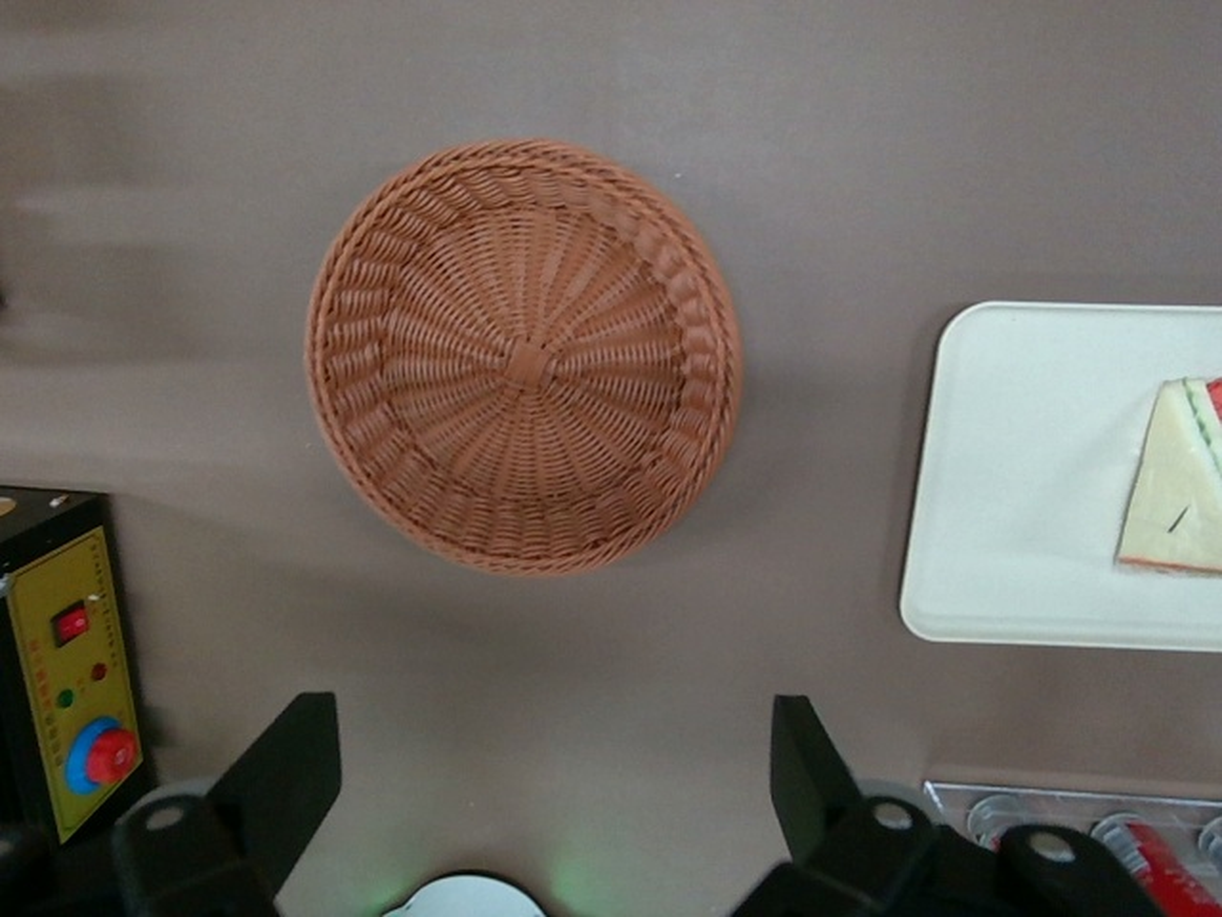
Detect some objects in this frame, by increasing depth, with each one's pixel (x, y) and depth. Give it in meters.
1. brown wicker basket: [522, 356], 0.529 m
2. white rectangular tray: [1039, 413], 0.535 m
3. yellow black control box: [73, 759], 0.573 m
4. red can: [1144, 853], 0.594 m

